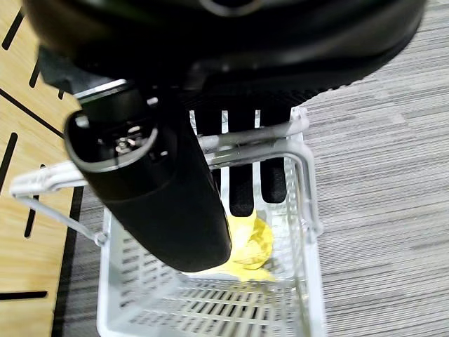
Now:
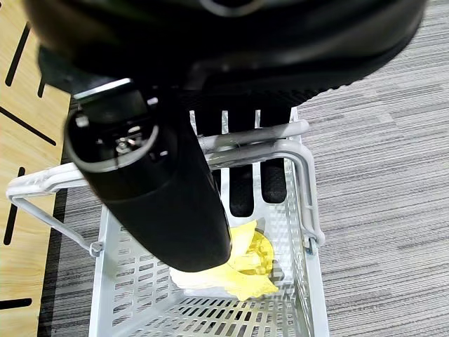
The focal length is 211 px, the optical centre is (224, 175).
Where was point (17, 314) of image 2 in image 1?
[34, 305]
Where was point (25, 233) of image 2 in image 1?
[44, 228]
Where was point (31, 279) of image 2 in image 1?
[48, 272]
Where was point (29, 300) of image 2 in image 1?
[46, 292]
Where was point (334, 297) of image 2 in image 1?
[346, 297]
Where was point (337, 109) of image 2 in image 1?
[348, 110]
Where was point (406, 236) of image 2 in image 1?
[420, 236]
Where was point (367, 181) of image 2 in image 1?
[380, 181]
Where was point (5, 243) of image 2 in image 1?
[25, 236]
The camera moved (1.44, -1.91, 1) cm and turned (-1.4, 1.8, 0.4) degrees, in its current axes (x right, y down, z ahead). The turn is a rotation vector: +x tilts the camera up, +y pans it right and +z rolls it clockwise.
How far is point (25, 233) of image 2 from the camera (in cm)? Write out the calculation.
In image 1: (44, 228)
Lens distortion: small
Without the rotation = (44, 228) rotated by (1.4, -1.8, -0.4) degrees = (34, 225)
Disparity in x = 34 − 25 = 9 px, too small to triangulate
Depth ≈ 52.6 cm
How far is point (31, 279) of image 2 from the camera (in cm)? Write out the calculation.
In image 1: (48, 272)
Lens distortion: small
Without the rotation = (48, 272) rotated by (1.4, -1.8, -0.4) degrees = (39, 270)
Disparity in y = 270 − 279 = -9 px, too small to triangulate
Depth ≈ 51.2 cm
